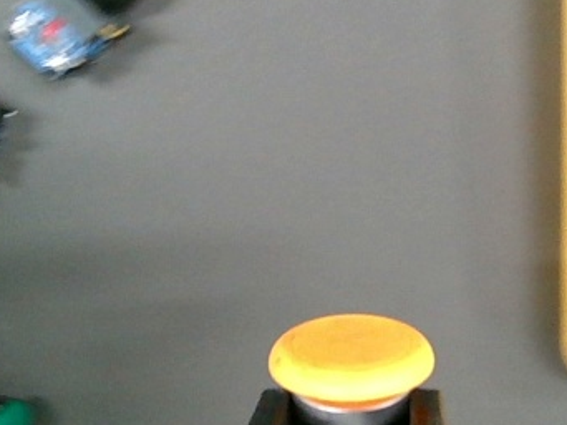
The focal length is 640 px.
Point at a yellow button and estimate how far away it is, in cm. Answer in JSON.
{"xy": [339, 361], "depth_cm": 14.6}
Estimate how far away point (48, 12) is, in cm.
29.6
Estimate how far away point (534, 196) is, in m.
0.358
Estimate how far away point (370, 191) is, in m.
0.354
